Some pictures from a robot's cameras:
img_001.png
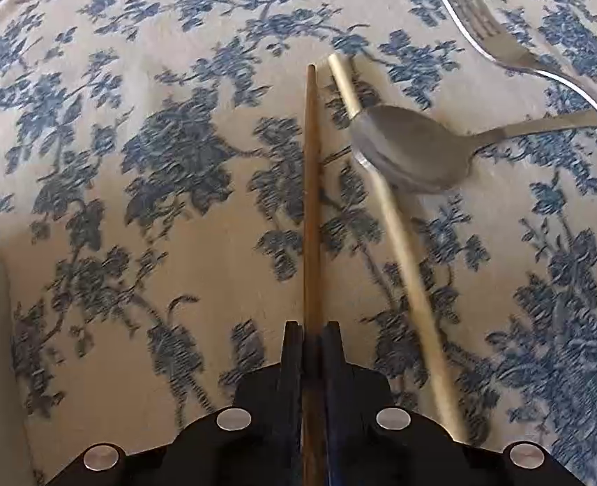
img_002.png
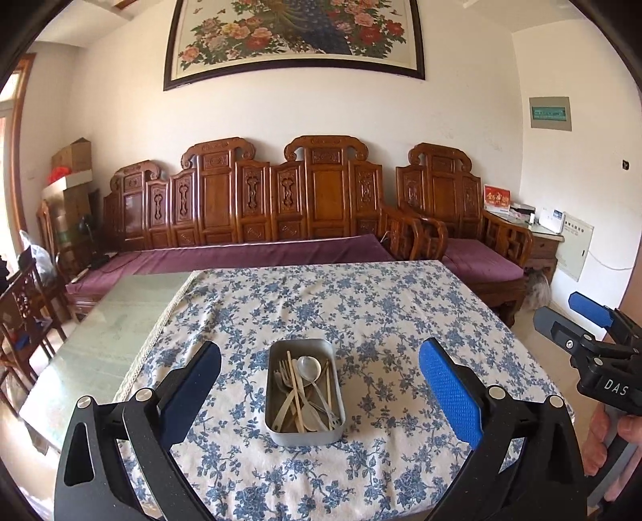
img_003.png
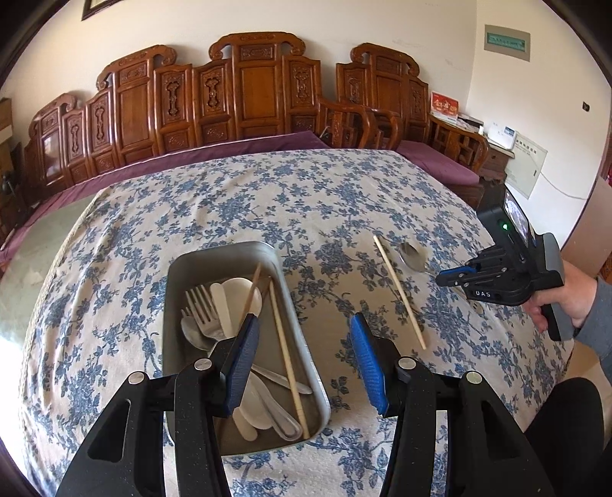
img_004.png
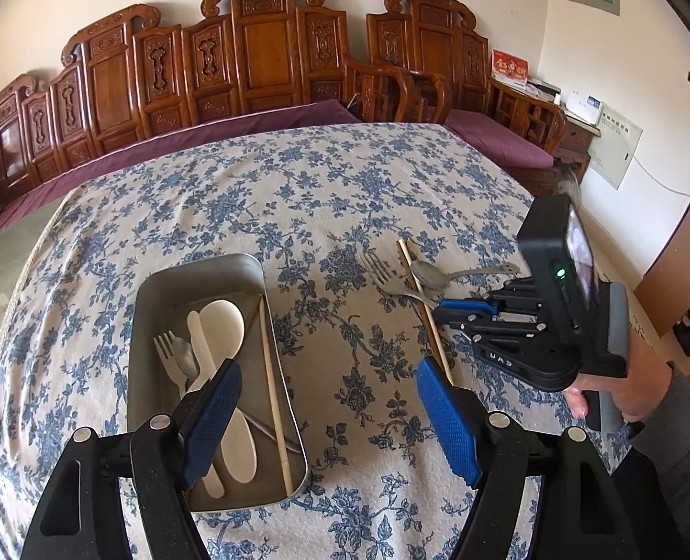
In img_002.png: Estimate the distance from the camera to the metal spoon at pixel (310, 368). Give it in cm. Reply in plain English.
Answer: Depth: 44.8cm.
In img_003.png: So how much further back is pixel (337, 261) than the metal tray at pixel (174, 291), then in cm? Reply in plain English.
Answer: Approximately 9.8cm.
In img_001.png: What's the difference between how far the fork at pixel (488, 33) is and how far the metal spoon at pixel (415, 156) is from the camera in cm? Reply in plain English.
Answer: Around 4.5cm deeper.
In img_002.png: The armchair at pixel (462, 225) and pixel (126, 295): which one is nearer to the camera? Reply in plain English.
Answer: Pixel (126, 295) is closer.
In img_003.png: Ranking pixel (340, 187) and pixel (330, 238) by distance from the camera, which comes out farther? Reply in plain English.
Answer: Pixel (340, 187) is further.
